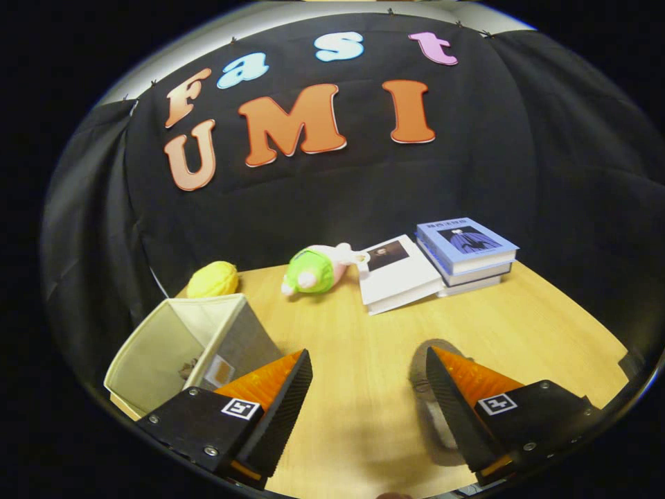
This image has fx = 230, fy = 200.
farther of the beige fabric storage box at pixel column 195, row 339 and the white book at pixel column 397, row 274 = The white book.
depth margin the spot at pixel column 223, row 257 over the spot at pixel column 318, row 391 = 24 inches.
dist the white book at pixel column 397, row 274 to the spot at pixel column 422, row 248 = 6 inches.
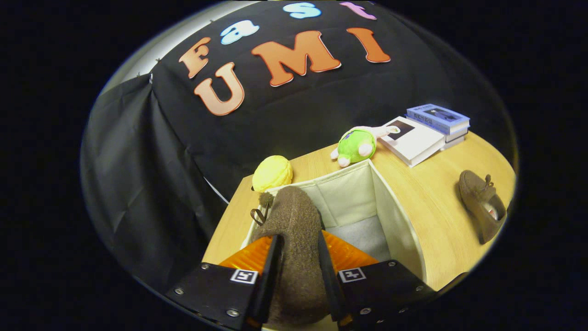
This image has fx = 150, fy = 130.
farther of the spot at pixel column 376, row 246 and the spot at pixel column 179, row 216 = The spot at pixel column 179, row 216.
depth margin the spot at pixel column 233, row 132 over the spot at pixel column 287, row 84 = 6 inches.
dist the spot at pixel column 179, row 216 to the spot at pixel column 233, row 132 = 27 inches.
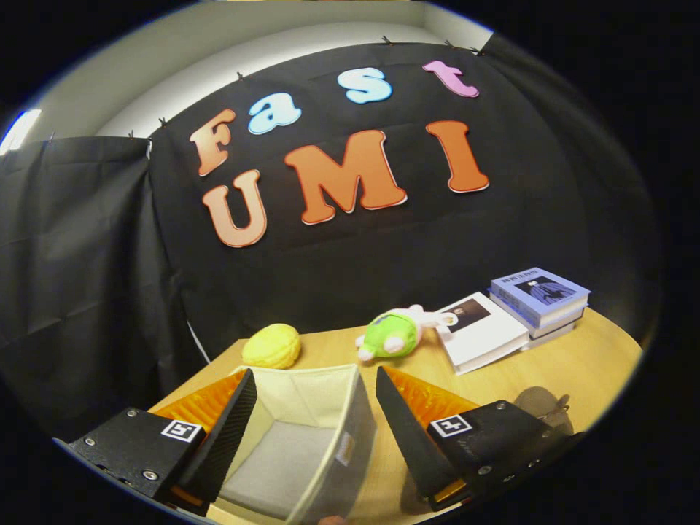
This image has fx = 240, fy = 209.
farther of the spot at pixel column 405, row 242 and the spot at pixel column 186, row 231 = The spot at pixel column 186, row 231.
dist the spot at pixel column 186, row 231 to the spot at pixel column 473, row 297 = 44 inches.
